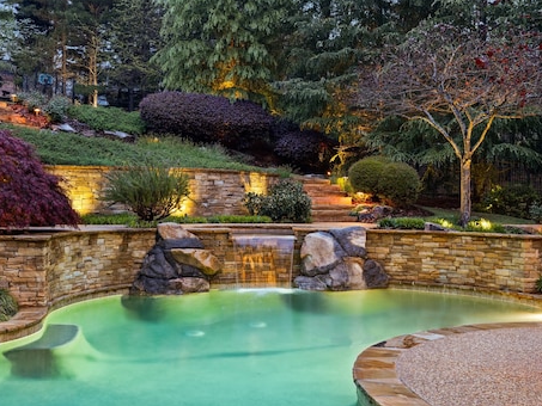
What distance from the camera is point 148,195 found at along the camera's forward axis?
9.13 meters

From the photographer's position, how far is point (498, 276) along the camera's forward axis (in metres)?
8.13

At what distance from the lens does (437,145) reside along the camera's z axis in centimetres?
1462

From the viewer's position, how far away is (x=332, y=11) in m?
17.3

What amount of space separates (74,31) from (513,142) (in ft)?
63.2

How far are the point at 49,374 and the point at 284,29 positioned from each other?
617 inches

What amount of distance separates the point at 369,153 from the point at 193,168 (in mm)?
7187

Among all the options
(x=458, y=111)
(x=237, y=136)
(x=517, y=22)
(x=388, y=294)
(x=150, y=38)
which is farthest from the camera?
(x=150, y=38)

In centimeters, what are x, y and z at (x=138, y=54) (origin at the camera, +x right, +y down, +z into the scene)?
(-605, -679, 2480)

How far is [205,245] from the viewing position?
873cm

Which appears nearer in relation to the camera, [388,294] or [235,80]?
[388,294]

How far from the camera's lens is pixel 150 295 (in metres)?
8.15

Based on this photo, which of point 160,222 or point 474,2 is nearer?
point 160,222

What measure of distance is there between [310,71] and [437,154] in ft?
18.2

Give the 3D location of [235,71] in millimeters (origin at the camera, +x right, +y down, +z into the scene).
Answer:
(-1185, -4376, 17941)

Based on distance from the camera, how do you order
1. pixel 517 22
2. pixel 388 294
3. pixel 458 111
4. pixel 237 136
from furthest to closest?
pixel 237 136 → pixel 517 22 → pixel 458 111 → pixel 388 294

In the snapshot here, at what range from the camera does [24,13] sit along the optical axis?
2609 centimetres

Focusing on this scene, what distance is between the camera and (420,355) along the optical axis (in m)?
4.53

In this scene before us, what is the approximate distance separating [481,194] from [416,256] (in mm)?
7537

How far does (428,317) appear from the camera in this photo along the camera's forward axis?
6.95m

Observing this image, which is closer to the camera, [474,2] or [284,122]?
[474,2]

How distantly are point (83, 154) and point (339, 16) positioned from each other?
9.00m

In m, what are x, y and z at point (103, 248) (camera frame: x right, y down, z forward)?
(-2.49, 0.68, 8.07)
